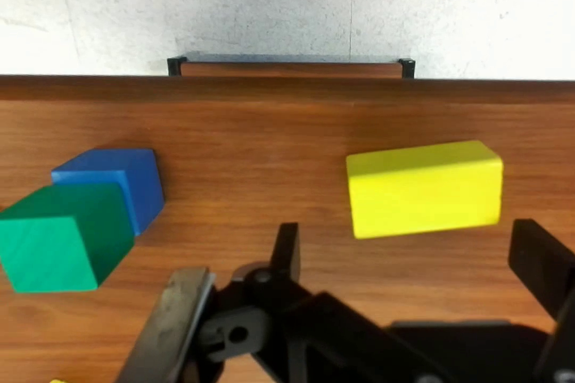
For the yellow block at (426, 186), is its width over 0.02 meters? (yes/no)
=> Yes.
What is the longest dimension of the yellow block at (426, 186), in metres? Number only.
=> 0.061
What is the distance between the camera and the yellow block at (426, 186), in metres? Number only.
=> 0.155
